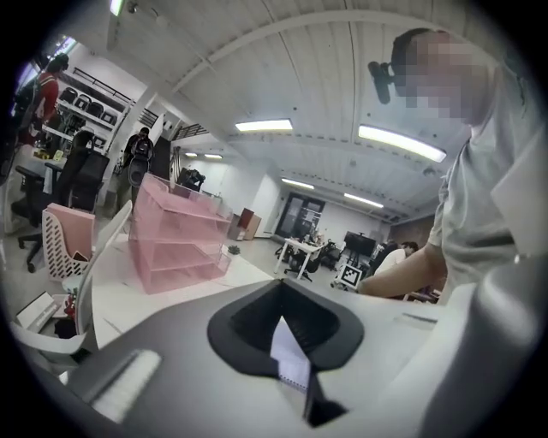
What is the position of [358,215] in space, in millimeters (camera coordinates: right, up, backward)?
(3252, 100, -4655)

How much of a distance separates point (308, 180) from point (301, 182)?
37.9 centimetres

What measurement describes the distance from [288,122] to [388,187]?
117.90 inches

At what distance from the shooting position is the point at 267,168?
4132 mm

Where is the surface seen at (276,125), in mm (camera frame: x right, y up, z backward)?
(-11, 1505, -1835)

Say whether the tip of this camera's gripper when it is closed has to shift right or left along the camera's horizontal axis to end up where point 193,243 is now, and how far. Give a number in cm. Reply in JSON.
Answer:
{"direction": "left", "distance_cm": 24.4}

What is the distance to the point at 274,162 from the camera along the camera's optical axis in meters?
4.25

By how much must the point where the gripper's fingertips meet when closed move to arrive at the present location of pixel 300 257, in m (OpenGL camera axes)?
(0.533, -0.865, -2.786)

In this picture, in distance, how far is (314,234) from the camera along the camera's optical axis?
369.1 cm

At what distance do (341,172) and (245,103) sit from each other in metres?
2.83

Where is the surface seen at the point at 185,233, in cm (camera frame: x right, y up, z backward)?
(-23.8, -4.3, -29.4)

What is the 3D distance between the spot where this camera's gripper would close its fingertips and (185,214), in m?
0.29

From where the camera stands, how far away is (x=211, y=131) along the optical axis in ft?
9.61

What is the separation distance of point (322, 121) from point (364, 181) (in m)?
2.12

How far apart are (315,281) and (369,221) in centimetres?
341.2

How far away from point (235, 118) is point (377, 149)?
3.04 m

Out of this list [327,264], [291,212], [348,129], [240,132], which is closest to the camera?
[348,129]

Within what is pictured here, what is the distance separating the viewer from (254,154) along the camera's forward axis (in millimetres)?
4170

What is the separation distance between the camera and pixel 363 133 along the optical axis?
1.32m

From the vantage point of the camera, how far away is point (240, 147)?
3.84m

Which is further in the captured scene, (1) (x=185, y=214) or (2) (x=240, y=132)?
(2) (x=240, y=132)

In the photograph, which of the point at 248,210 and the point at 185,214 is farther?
the point at 248,210

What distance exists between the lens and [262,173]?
417.9 cm

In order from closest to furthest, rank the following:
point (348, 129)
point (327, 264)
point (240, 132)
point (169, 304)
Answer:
point (169, 304) < point (348, 129) < point (240, 132) < point (327, 264)

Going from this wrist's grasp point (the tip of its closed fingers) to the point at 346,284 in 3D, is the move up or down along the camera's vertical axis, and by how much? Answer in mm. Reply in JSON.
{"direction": "down", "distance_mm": 141}

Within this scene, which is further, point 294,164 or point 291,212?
point 291,212

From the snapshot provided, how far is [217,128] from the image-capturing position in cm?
300.2
